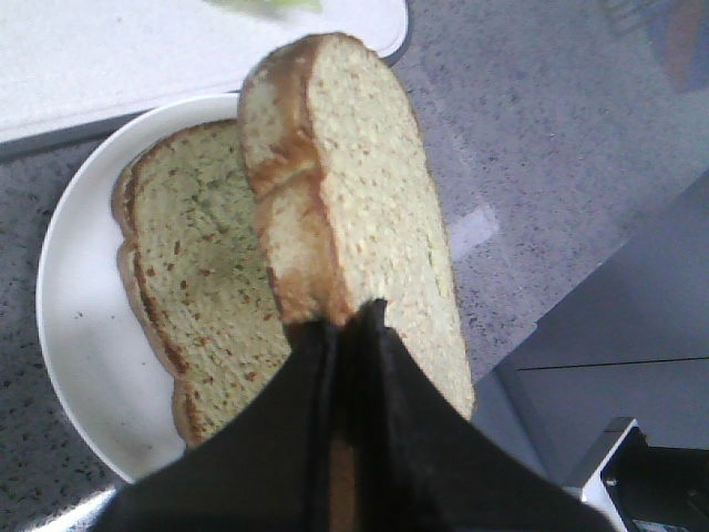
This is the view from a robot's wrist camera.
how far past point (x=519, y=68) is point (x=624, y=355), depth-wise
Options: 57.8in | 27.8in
27.8in
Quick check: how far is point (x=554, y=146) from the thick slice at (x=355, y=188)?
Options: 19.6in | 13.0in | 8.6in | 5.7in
13.0in
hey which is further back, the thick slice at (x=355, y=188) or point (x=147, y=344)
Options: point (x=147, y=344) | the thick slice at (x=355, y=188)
point (x=147, y=344)
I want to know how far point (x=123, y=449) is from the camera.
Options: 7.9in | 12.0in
7.9in
